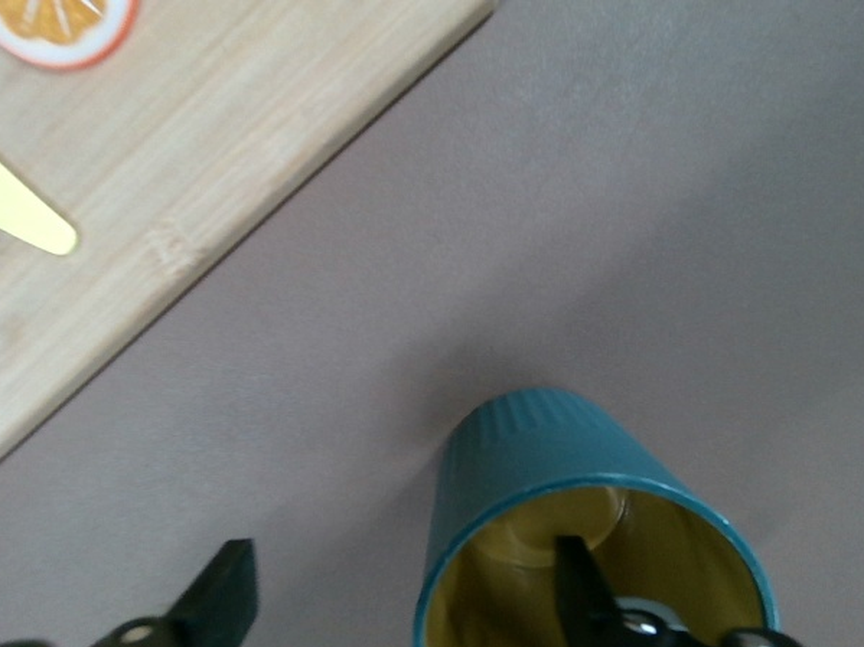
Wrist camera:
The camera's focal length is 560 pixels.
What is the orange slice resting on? The wooden board
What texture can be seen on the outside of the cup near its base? It has a band of short, narrow ridges running around it.
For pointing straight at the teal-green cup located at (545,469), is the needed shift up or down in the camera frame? Up, toward the teal-green cup located at (545,469).
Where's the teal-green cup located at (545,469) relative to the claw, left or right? My answer: right.
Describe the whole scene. A teal cup with a yellowish inside is on a plain grey surface, with the dark fingers of a gripper near it at the bottom of the view. In the upper left is a light wooden board holding part of an orange slice and the rounded end of a yellow object.
